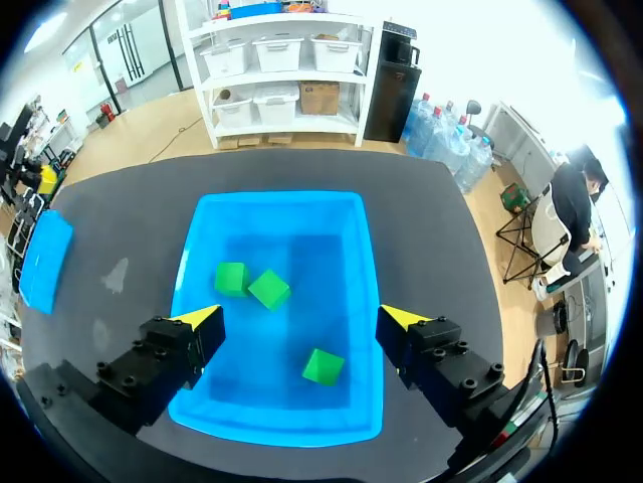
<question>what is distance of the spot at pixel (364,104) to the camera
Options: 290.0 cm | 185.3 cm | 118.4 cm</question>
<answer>118.4 cm</answer>
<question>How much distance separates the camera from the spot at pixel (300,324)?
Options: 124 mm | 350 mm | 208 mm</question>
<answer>208 mm</answer>
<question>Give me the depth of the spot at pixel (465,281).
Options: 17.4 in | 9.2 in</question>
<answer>9.2 in</answer>
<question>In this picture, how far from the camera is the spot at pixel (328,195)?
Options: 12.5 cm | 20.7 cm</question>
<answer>20.7 cm</answer>
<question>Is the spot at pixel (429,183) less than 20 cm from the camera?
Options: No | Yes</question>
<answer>No</answer>
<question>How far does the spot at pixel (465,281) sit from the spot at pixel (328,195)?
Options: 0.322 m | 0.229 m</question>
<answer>0.229 m</answer>
